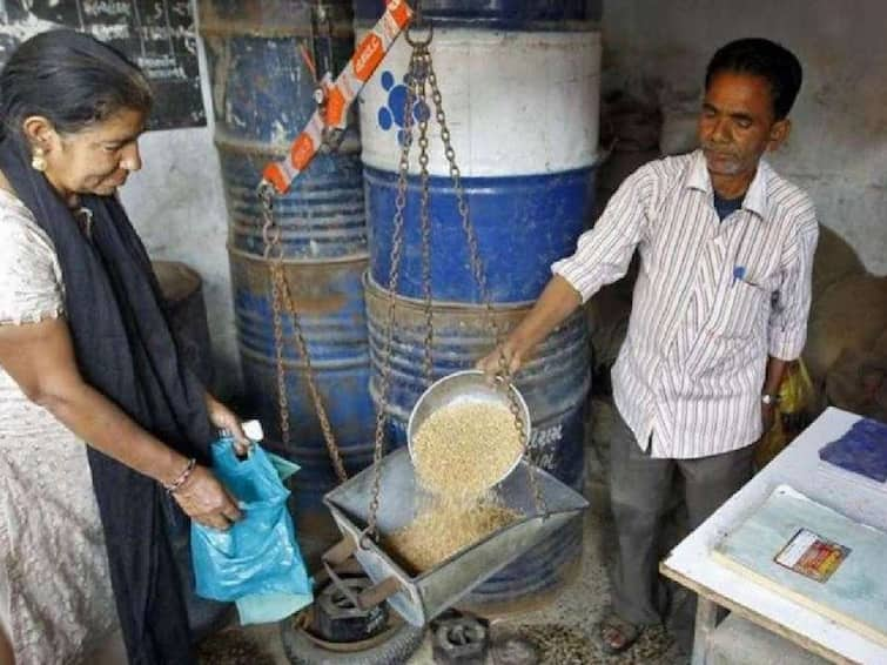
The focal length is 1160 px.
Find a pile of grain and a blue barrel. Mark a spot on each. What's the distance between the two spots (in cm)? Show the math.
Pile of grain: pixel (445, 530), depth ≈ 262.6 cm
Blue barrel: pixel (494, 155), depth ≈ 278.3 cm
Offset across the image ≈ 88.0 cm
Depth offset = 278.3 - 262.6 = 15.7 cm
Total distance = √(offset across the image² + depth offset²) = √(88.0² + 15.7²) = 89.4 cm
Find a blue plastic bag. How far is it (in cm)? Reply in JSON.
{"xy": [253, 541], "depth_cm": 258.2}
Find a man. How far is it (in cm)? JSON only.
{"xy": [694, 311], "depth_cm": 263.0}
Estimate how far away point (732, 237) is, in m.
2.581
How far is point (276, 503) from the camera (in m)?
2.586
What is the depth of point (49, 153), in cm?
220.2
